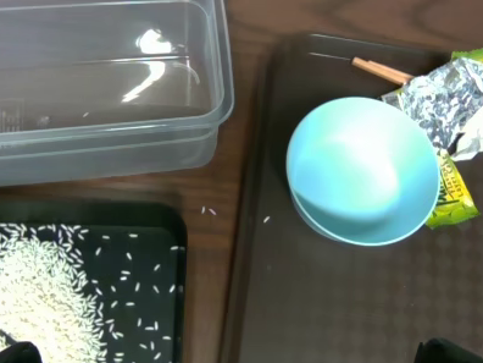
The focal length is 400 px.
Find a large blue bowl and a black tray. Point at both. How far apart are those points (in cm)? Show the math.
Large blue bowl: at (362, 158), depth ≈ 34.7 cm
Black tray: at (338, 304), depth ≈ 32.1 cm
Gap across the image ≈ 12.6 cm
Depth gap = 34.7 − 32.1 = 2.6 cm
Distance = √(gap across the image² + depth gap²) = √(12.6² + 2.6²) = 12.9 cm
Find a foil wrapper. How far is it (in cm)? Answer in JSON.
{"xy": [440, 98], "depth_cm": 32.6}
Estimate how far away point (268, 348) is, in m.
0.31
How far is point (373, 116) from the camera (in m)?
0.33
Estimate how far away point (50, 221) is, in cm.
32.6
